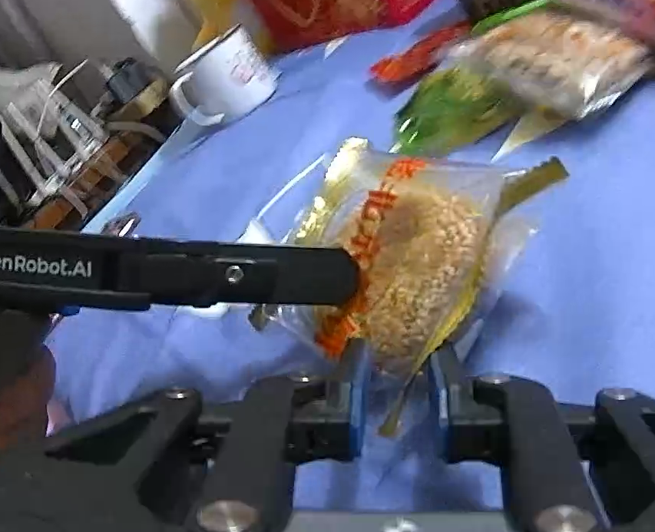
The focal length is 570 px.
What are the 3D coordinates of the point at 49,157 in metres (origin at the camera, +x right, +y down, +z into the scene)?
(-0.448, -0.161, 0.823)

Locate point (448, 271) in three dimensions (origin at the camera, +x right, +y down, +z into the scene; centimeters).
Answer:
(2.9, 0.1, 13.3)

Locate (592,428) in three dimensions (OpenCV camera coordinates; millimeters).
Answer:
(41, 27, 81)

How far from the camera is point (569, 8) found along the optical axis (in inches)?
9.58

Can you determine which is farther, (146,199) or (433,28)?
(146,199)

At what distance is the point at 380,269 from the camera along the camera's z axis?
0.484 feet

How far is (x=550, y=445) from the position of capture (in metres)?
0.070

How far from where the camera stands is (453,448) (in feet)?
0.295

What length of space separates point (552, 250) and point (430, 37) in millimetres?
280

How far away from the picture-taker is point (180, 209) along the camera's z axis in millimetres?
452

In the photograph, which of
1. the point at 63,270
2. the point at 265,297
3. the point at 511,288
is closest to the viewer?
the point at 63,270

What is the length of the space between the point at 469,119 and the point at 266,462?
240 millimetres

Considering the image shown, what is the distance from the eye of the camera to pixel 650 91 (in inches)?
7.99

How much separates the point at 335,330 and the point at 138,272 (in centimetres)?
5.6

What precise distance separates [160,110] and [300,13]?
1.184 ft

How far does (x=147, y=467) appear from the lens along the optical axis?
0.069m

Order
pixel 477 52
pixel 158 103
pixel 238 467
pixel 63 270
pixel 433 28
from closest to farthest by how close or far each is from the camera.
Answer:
pixel 238 467
pixel 63 270
pixel 477 52
pixel 433 28
pixel 158 103

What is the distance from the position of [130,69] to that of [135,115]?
0.250 ft

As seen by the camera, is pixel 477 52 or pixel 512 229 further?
pixel 477 52

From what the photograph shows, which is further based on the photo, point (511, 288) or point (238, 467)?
point (511, 288)

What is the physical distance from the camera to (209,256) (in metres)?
0.149

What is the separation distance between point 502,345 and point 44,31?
3.835 feet

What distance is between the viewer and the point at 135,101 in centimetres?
84.1
